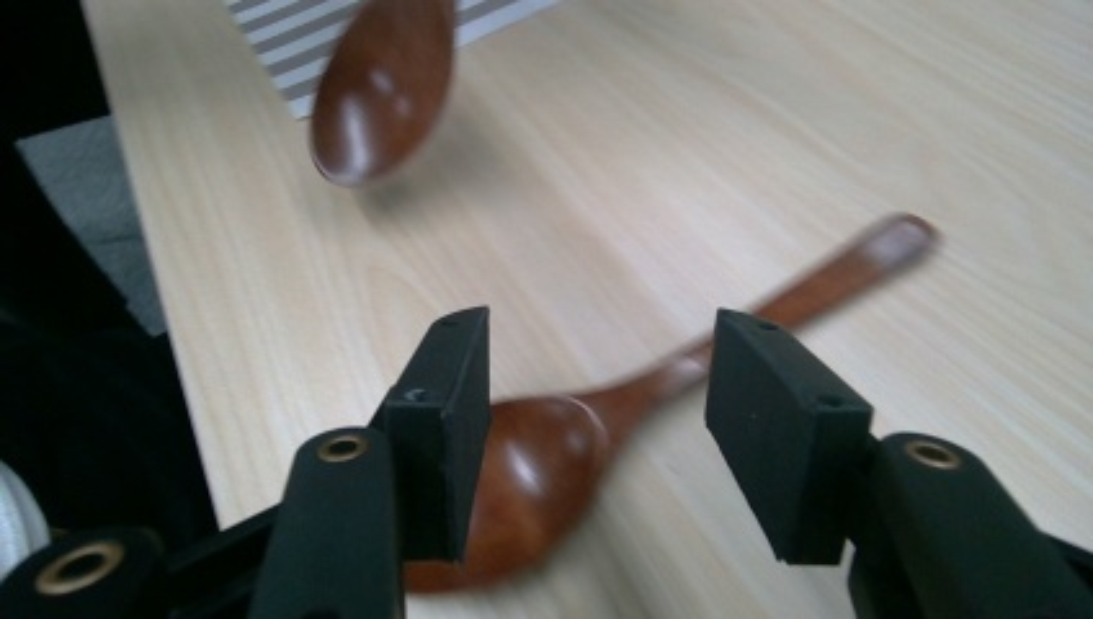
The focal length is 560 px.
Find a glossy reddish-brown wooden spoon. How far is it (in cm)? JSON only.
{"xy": [385, 81], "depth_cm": 18.5}
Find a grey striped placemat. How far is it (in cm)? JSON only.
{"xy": [295, 29], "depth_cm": 27.6}
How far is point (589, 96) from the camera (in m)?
0.226
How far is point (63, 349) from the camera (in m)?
0.271
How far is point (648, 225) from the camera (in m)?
0.188
